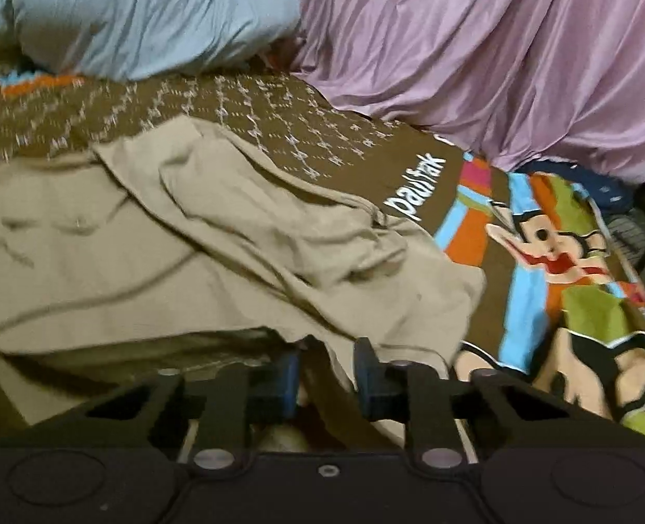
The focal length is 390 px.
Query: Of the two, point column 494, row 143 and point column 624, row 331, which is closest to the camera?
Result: point column 624, row 331
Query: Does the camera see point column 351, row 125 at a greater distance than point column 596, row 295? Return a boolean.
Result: true
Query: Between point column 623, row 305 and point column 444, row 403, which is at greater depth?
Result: point column 623, row 305
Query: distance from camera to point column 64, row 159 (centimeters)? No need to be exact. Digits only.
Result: 42
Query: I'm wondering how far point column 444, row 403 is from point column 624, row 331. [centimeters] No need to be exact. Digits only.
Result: 44
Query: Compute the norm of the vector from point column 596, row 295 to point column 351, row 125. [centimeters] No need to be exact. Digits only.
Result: 75
